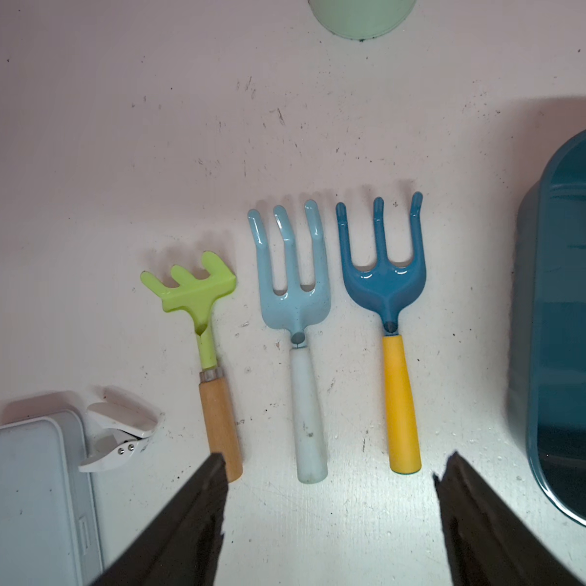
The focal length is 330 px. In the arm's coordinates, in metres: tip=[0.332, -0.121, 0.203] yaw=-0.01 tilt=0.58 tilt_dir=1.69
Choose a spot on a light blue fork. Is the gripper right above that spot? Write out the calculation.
Light blue fork: pixel (296, 310)
Spot straight below the gripper: (350, 374)
Error right in the picture ≈ -0.047 m
Error up in the picture ≈ 0.053 m
Picture right, in the arm's axes = (cos(yaw), sin(yaw)) = (cos(-0.01), sin(-0.01)) = (1.000, -0.010)
Picture up, in the arm's axes = (-sin(yaw), cos(yaw)) = (0.010, 1.000)
Move = error right · picture right + error up · picture up = -0.047 · (1.000, -0.010) + 0.053 · (0.010, 1.000) = (-0.046, 0.053) m
New position = tip + move = (0.332, -0.121) + (-0.046, 0.053) = (0.286, -0.068) m
Length of the move = √((-0.046)² + 0.053²) = 0.070 m
Lined up (within 0.02 m)? 0.070 ≥ 0.02, so no
